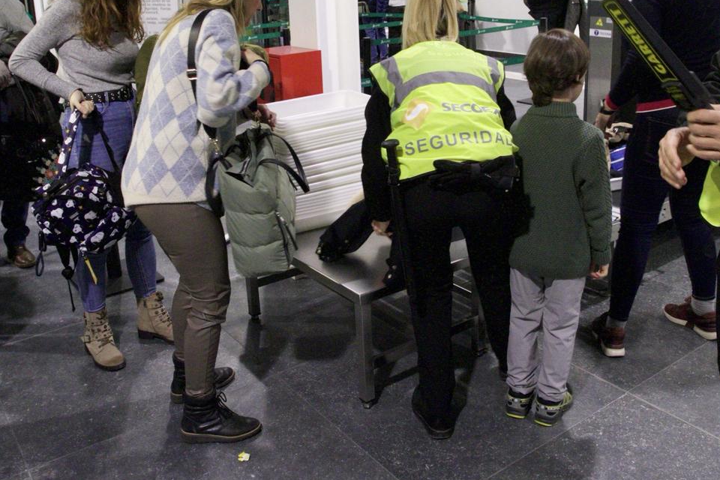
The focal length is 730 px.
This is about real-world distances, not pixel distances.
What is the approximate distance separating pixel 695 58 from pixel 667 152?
1250 mm

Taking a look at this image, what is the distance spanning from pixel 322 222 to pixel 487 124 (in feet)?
3.22

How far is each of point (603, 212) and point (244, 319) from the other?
1688 mm

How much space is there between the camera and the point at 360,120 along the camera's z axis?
10.1ft

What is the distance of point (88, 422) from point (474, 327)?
145 centimetres

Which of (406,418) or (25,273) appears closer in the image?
(406,418)

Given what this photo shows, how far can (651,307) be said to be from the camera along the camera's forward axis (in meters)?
3.29

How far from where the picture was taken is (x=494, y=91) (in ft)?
7.44

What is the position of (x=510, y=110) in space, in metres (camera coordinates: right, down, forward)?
(0.51, -0.45, 2.48)

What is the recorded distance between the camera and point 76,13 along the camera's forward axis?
8.66ft

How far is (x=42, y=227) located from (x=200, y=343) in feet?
2.54

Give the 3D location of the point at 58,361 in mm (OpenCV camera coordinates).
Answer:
(-1205, 474, 2986)

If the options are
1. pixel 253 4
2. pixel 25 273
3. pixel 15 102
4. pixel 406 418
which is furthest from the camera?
pixel 25 273

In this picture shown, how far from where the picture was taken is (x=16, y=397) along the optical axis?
277cm

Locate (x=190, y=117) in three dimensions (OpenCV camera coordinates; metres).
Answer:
(-0.50, -0.37, 2.13)

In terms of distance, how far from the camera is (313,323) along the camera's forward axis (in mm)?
3240

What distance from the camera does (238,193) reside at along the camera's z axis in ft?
7.37

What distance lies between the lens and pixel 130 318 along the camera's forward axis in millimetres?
3314

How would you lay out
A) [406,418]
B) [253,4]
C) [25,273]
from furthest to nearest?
[25,273]
[406,418]
[253,4]

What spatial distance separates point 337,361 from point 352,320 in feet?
1.20

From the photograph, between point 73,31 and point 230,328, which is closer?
point 73,31

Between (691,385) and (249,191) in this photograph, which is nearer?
(249,191)

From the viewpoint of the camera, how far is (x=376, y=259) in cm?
267
